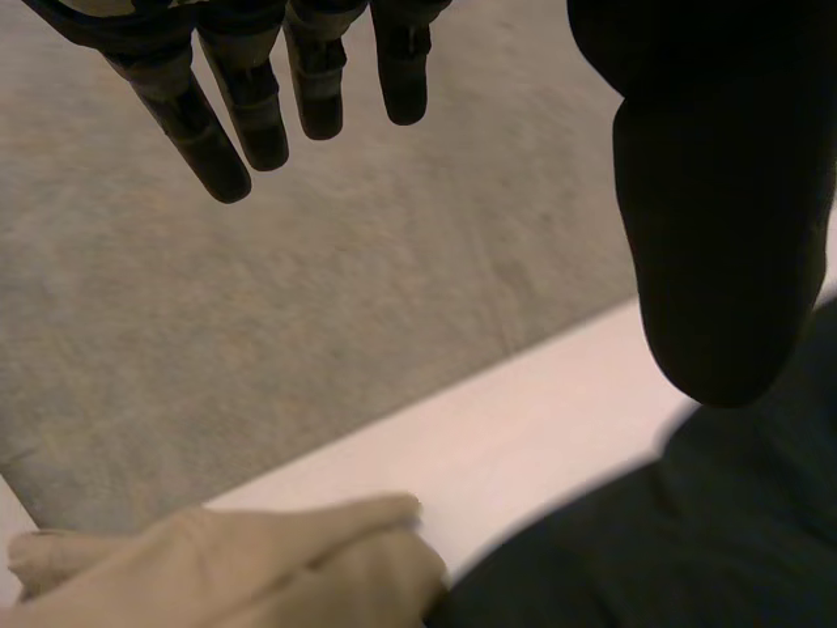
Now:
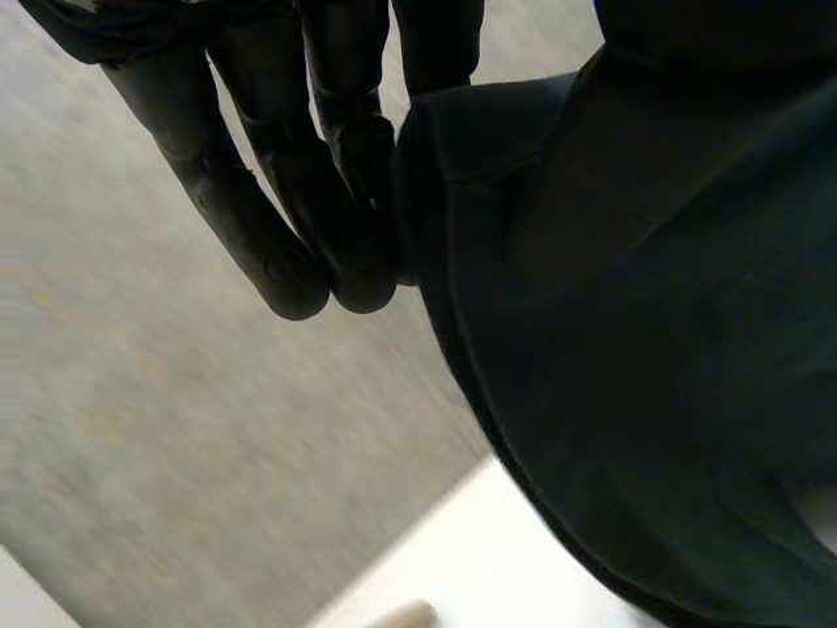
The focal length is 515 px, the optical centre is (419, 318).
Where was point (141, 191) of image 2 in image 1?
out of view
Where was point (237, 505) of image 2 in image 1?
[190, 312]
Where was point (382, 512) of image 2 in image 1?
[372, 378]
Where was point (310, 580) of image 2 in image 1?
[260, 432]
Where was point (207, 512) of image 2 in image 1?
[149, 308]
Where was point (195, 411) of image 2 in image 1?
[164, 169]
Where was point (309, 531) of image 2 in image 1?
[274, 373]
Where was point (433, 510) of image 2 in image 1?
[434, 397]
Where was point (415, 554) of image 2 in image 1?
[400, 439]
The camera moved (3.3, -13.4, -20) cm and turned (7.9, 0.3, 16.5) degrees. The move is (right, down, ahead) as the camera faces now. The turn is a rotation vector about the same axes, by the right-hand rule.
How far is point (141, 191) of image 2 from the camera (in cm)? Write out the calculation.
Same point in image 1: out of view, so can't triangulate
Depth by eye ≈ 69.9 cm
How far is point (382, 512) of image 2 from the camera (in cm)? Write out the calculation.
Same point in image 1: (372, 378)
Lens distortion: small
With the camera's turn undone = (372, 378) rotated by (-7.9, -0.3, -16.5) degrees = (398, 462)
Parallax in y = 462 - 512 = -50 px
Pixels from centre = 462 - 318 = 144 px
Depth = (focal length · move down - pixels from centre · move ahead) / parallax = (515 · (-13.4) - 144 · (-20)) / (-50) = (-6901 - (-2880)) / (-50) = -4021 / (-50) = 80.4 cm
